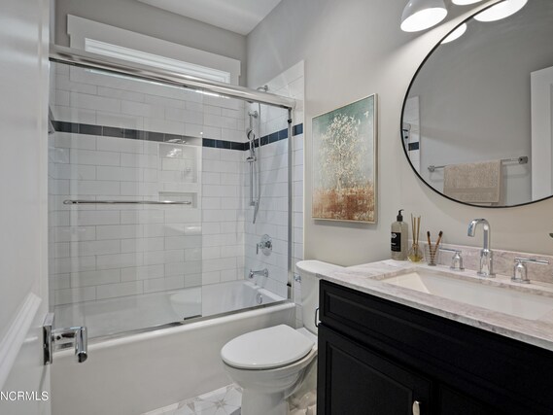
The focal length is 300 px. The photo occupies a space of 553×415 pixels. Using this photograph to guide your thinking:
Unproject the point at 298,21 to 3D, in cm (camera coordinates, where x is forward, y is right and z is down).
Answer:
(221, 16, -135)

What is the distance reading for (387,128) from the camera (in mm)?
1581

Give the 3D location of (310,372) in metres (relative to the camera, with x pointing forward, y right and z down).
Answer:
(1.70, 0.19, 0.92)

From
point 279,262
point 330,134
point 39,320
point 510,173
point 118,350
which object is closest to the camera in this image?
point 39,320

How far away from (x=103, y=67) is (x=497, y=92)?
1.97m

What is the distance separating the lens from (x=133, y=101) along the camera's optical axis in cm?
202

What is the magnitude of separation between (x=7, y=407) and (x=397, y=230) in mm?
1419

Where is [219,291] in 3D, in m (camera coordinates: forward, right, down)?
(2.60, -0.49, 0.72)

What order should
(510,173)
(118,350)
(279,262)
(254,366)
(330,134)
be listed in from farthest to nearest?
1. (279,262)
2. (330,134)
3. (118,350)
4. (254,366)
5. (510,173)

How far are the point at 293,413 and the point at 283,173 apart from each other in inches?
61.7

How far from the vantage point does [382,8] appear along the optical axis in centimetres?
162

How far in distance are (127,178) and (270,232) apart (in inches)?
44.8

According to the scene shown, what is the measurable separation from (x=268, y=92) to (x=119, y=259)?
1650mm

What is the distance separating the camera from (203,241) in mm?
2637

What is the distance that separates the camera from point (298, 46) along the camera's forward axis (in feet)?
7.27

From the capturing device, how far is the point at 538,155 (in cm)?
108

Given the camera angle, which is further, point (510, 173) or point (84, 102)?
point (84, 102)

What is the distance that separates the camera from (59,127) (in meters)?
1.91

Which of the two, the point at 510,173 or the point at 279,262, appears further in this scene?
the point at 279,262

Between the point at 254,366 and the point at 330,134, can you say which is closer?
the point at 254,366

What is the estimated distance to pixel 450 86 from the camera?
4.31ft

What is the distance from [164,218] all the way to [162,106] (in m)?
0.77

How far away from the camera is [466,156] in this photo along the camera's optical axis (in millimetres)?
1262
